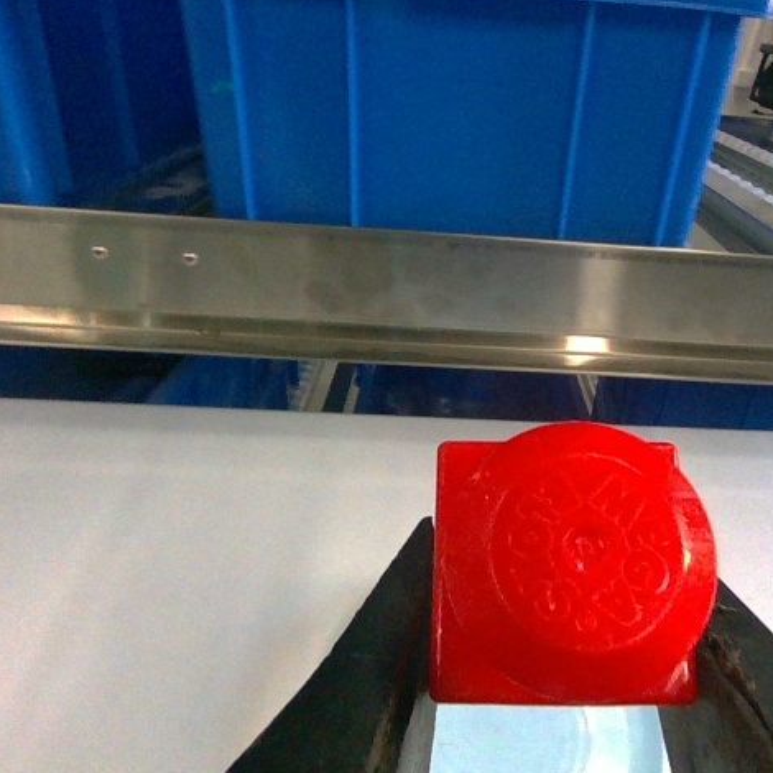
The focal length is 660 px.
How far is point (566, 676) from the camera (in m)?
0.07
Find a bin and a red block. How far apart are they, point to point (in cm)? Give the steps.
Bin: pixel (541, 111), depth ≈ 39.4 cm
Red block: pixel (574, 546), depth ≈ 6.8 cm
Difference in the image plane ≈ 18.6 cm
Depth difference = 39.4 - 6.8 = 32.6 cm
Total distance = sqrt(difference in the image plane^2 + depth difference^2) = sqrt(18.6^2 + 32.6^2) = 37.5 cm
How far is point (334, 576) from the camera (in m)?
0.42
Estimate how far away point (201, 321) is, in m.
0.45
